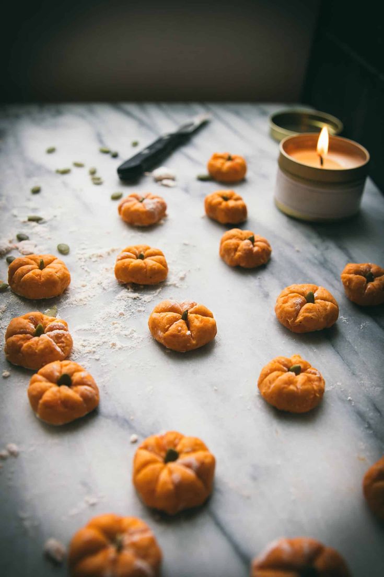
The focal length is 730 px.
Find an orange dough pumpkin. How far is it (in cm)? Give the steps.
Location: (173, 472)
Edges: (133, 463), (212, 481)
Size in the image = √((212 − 133)² + (481 − 463)²) = 81 px
Physical size ≈ 4.2 cm
Distance = focal length × physical size / size in the image = 730 × 4.2 / 81 = 37.9 cm
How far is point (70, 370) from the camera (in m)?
0.41
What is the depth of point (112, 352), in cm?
43.8
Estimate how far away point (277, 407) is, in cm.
41.2
